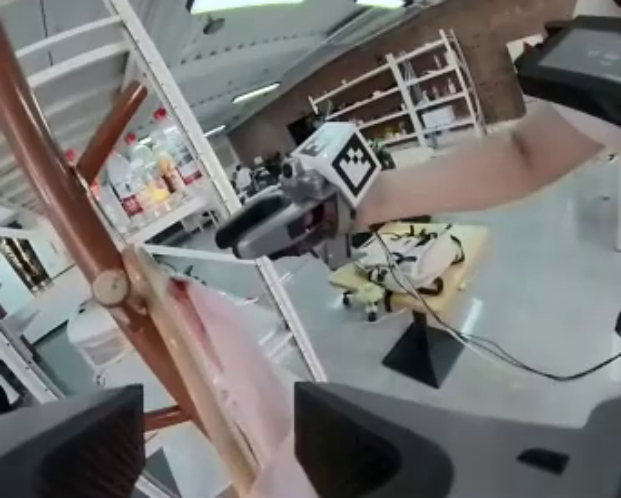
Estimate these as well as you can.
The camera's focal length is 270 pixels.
Distance of the surface at (362,177) from camera < 20 centimetres? Write 1 for yes and 0 for no.
0
How far is the surface at (80,462) from where the picture was taken? A rough figure will do.
The surface at (80,462) has a depth from the camera of 4 centimetres.
From the camera, how far is the surface at (315,155)? A rough figure will do.
The camera sees the surface at (315,155) at a depth of 30 centimetres.
Depth check: which is nearer the camera, the surface at (344,197) or the surface at (120,44)?
Between the surface at (344,197) and the surface at (120,44), the one more in the foreground is the surface at (344,197).
The surface at (358,142) nearer to the lens than the surface at (171,106)? Write 1 for yes and 0 for no.
1
